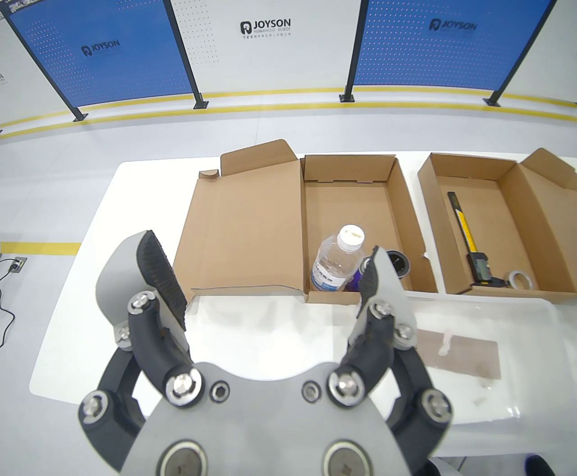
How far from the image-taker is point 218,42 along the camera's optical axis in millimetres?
1775

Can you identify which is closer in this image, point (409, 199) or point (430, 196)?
point (409, 199)

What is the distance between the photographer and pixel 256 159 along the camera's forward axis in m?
0.508

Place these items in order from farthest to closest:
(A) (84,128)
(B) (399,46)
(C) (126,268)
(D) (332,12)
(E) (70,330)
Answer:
(A) (84,128) > (B) (399,46) > (D) (332,12) > (E) (70,330) > (C) (126,268)

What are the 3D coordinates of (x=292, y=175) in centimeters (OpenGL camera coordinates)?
(4.2, 14.5, -47.8)

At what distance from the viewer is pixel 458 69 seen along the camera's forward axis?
1818 mm

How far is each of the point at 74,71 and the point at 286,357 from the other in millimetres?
3191

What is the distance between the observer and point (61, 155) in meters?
1.991

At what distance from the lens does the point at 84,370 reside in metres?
0.375

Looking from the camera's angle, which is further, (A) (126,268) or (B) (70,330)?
(B) (70,330)

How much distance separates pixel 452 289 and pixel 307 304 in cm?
26.6

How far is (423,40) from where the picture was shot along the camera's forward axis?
164.6 cm

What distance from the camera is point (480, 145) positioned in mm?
1689

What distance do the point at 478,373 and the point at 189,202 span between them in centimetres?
66.6

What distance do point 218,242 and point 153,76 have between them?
2510mm

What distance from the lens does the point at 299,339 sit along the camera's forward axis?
37.9cm

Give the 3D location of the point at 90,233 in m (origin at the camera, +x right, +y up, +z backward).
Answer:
(-0.452, 0.017, -0.516)

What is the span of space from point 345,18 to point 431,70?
3.122 ft

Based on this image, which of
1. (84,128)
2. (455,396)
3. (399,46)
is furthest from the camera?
(84,128)

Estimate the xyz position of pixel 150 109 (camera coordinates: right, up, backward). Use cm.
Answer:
(-131.8, 140.7, -224.4)

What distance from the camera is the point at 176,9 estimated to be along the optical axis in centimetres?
156.4

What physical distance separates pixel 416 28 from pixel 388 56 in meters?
0.273

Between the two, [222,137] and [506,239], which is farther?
[222,137]
